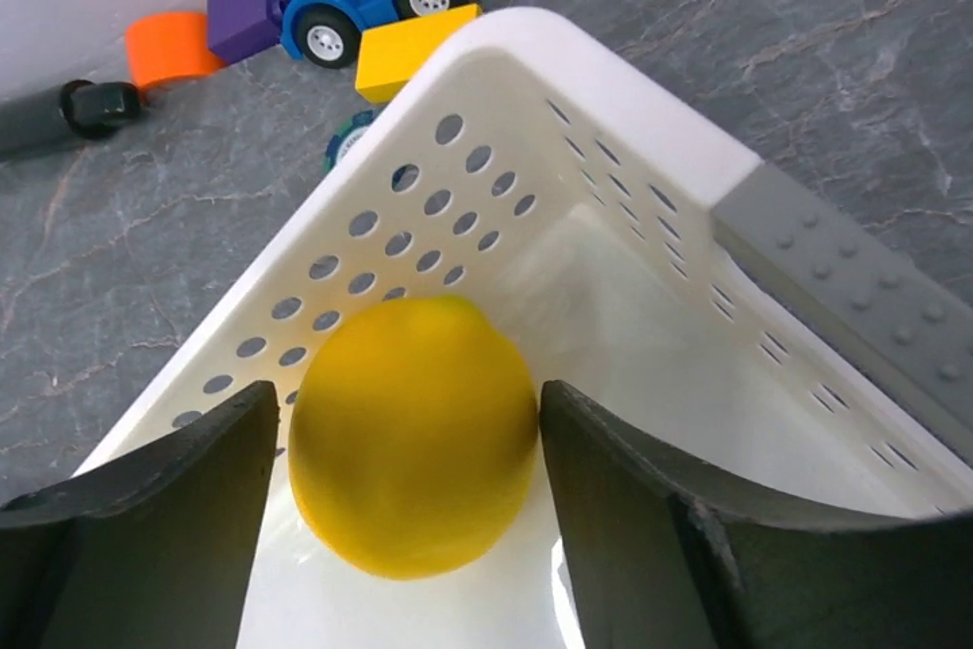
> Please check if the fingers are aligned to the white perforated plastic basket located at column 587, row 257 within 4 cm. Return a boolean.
False
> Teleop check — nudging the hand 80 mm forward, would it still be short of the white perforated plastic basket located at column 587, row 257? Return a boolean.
False
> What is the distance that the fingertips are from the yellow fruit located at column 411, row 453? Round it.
2 cm
